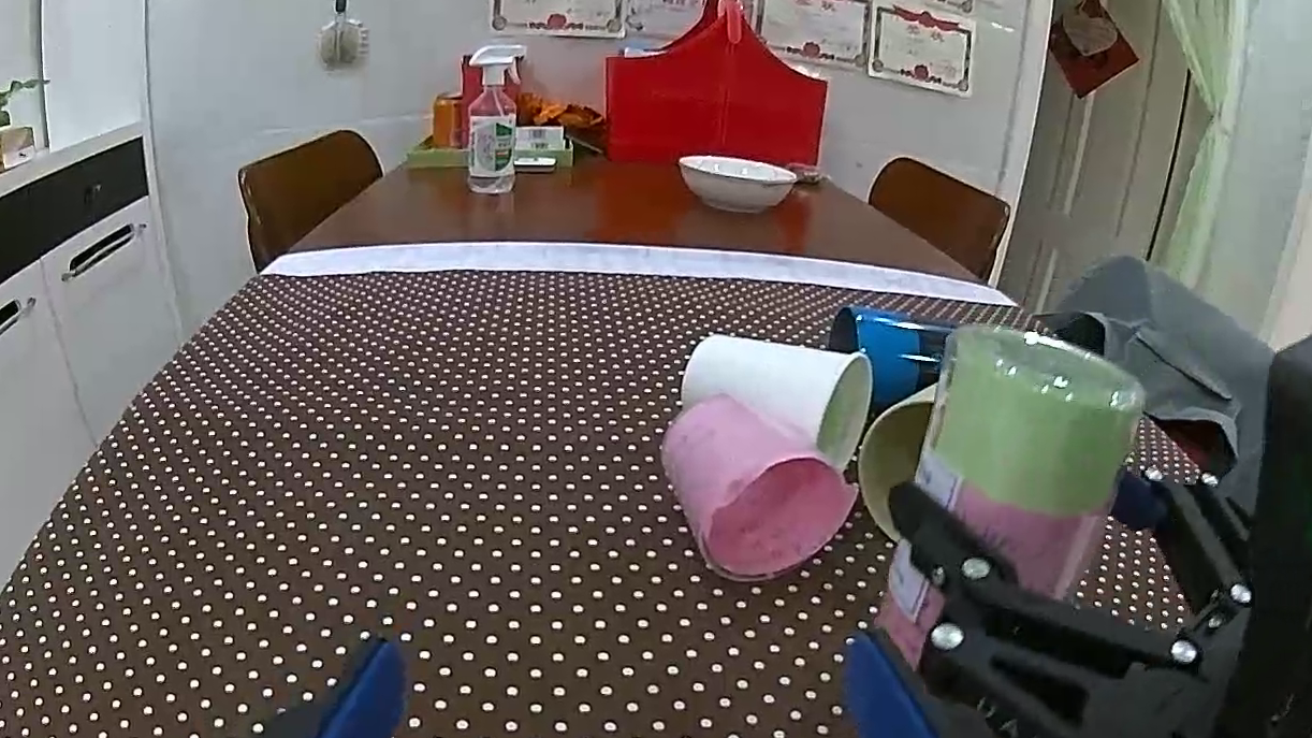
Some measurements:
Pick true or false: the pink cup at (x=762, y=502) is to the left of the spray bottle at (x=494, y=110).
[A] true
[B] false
B

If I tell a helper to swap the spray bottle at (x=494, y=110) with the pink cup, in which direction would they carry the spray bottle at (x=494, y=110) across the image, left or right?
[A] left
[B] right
B

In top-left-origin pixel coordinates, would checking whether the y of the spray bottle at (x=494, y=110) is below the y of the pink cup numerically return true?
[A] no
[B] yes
B

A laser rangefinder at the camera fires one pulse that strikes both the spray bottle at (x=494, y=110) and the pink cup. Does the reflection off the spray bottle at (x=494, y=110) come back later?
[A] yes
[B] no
A

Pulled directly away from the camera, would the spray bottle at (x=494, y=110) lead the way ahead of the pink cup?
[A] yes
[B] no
A

